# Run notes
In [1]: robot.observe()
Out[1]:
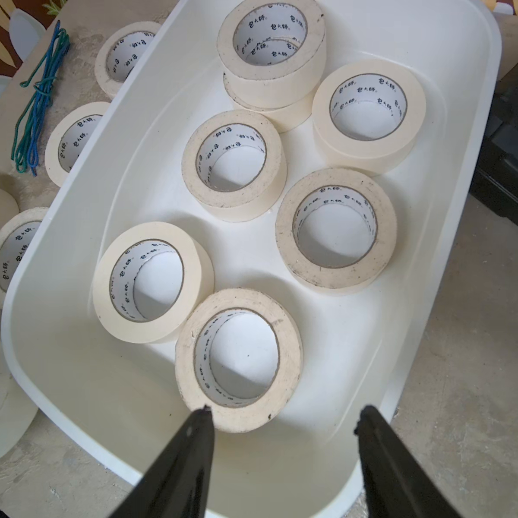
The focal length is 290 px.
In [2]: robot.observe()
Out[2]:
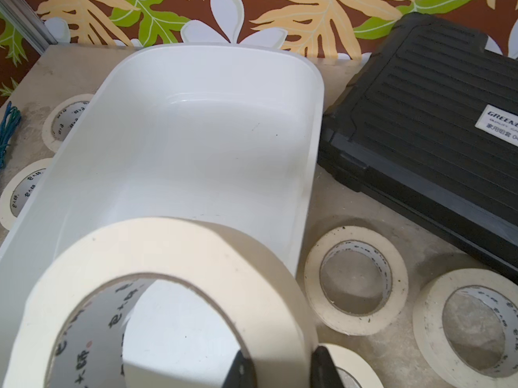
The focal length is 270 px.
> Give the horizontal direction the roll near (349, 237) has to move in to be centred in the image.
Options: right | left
left
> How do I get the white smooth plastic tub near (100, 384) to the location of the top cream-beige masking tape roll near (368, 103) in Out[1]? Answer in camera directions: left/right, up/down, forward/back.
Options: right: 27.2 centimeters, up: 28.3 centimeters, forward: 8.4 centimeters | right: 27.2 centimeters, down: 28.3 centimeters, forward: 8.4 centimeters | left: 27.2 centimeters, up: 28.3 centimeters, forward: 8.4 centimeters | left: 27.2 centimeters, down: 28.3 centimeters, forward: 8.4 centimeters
right: 27.2 centimeters, up: 28.3 centimeters, forward: 8.4 centimeters
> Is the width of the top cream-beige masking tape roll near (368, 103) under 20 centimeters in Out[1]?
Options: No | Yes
Yes
